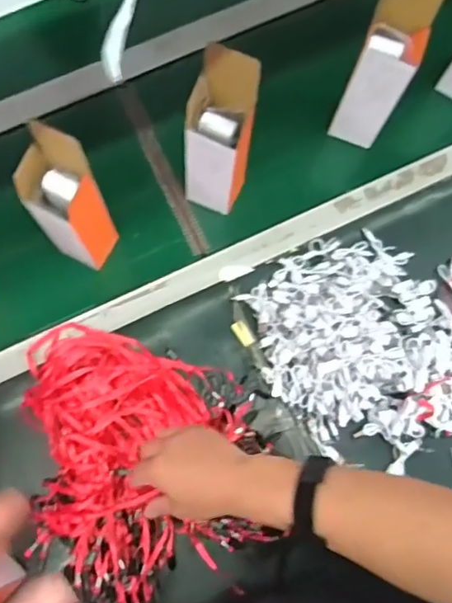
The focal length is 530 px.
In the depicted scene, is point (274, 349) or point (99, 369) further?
point (274, 349)

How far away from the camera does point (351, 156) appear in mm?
812

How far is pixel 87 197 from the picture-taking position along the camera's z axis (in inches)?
22.33

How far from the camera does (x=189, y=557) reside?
25.00 inches

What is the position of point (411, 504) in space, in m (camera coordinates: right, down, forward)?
(0.136, 0.149, 0.388)

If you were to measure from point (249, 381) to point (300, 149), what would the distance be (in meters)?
0.346

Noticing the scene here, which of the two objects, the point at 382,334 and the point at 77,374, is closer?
the point at 77,374

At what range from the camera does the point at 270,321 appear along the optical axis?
70.2cm

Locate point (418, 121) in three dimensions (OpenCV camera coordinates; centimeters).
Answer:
(31.1, -29.0, 89.1)

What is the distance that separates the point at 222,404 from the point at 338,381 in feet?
0.496

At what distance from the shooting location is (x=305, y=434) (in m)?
0.683

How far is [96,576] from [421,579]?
15.43 inches

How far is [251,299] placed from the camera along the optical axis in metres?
0.717

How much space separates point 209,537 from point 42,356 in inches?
12.33

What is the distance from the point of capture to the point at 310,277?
0.727 meters

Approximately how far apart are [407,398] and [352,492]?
28.1 centimetres

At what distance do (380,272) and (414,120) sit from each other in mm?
312

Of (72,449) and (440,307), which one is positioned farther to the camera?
(440,307)

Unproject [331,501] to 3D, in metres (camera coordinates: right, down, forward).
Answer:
(0.086, 0.163, 0.427)

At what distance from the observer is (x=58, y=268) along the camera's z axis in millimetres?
786

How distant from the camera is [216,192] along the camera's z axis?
2.274ft
